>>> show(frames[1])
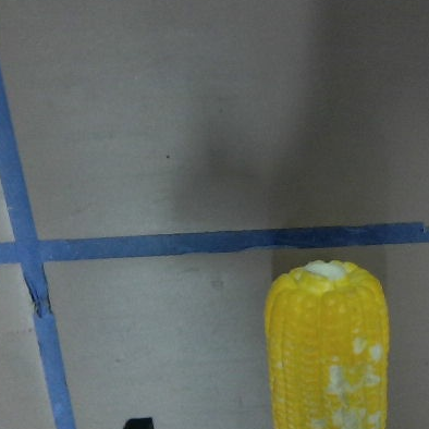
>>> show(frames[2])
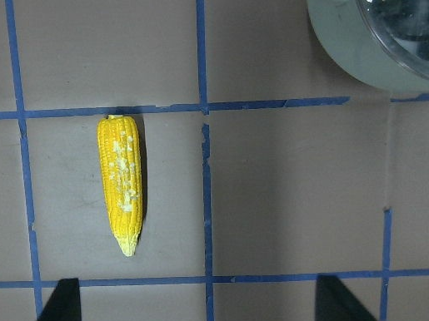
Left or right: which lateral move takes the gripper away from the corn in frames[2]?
right
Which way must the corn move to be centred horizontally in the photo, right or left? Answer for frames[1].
left
